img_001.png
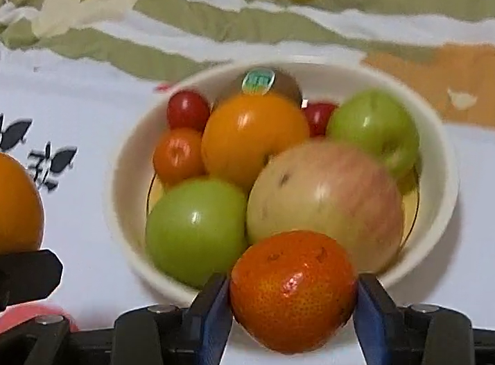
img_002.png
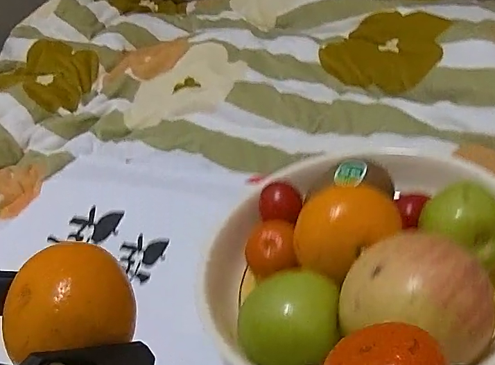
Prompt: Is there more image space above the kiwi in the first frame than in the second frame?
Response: no

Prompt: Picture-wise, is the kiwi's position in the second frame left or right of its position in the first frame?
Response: right

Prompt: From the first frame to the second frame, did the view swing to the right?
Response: no

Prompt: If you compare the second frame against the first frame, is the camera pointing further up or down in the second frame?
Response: up

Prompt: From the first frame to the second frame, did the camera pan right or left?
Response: left

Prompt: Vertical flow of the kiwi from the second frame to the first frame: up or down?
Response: up

